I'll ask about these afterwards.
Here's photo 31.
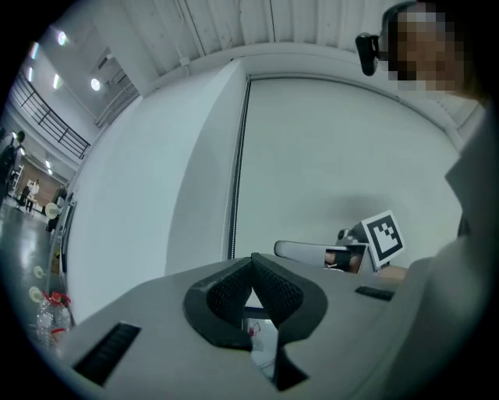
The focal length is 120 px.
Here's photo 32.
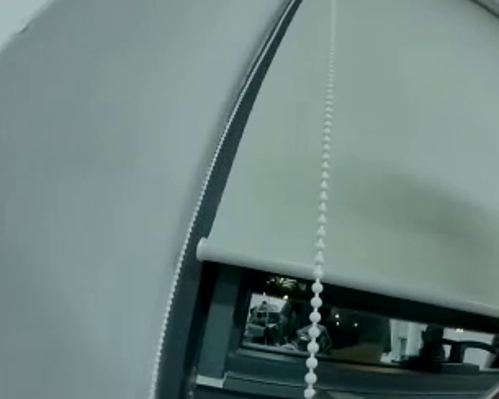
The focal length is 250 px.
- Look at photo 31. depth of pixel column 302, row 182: 347 millimeters
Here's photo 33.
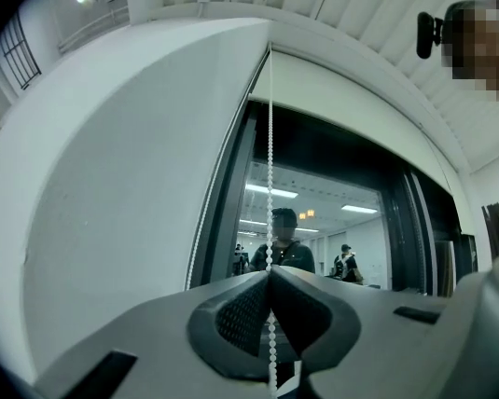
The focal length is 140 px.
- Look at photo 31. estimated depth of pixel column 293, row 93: 554 millimeters
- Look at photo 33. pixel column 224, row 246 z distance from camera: 282 millimeters
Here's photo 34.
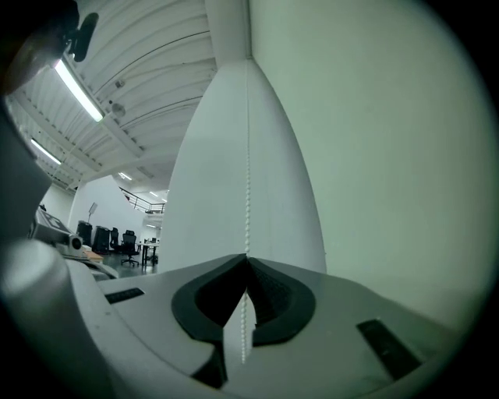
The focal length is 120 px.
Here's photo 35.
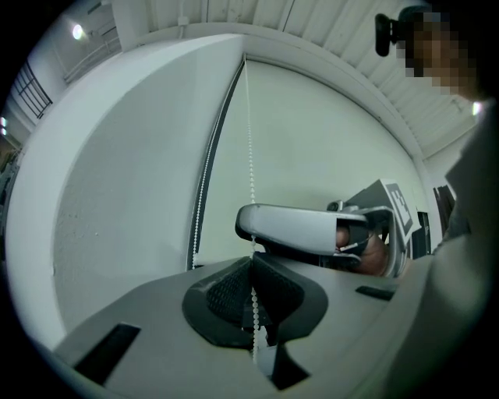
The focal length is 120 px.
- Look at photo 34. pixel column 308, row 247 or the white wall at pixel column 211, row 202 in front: pixel column 308, row 247
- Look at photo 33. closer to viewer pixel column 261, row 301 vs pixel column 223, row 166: pixel column 261, row 301
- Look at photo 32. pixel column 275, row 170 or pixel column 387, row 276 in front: pixel column 387, row 276
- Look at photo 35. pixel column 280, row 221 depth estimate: 77 millimeters
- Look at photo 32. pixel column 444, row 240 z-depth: 231 millimeters
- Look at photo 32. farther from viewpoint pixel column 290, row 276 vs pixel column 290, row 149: pixel column 290, row 149
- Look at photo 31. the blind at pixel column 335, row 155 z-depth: 357 millimeters
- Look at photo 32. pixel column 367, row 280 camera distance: 214 millimeters
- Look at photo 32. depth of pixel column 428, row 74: 374 millimeters
